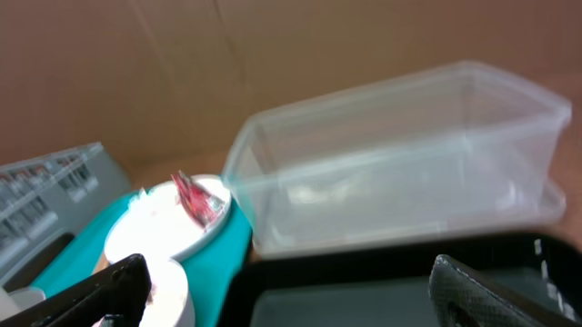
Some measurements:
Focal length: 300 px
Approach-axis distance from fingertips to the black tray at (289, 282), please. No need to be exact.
about 14 cm
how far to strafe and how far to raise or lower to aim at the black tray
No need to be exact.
right 0 cm and down 15 cm
